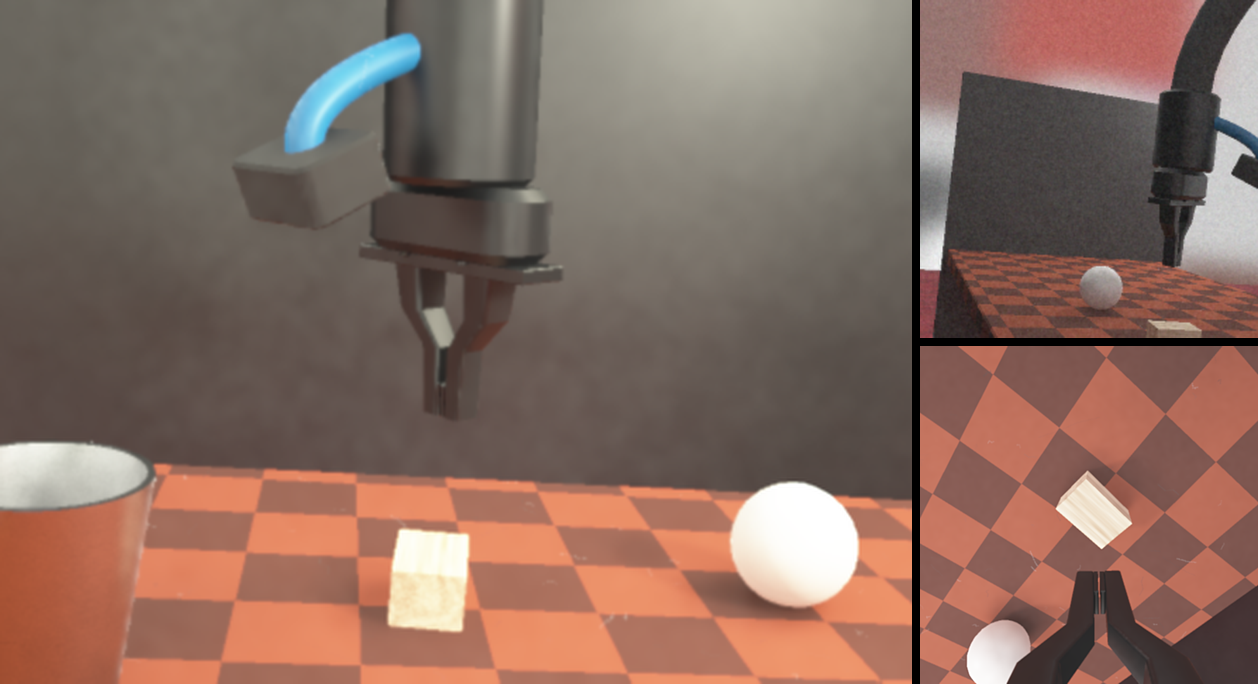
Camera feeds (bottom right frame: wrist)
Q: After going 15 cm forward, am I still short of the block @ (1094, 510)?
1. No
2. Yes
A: 1
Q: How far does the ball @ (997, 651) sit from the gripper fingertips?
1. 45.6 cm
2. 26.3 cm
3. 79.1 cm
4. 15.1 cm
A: 4
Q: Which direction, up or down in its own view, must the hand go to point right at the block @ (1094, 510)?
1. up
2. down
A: 1
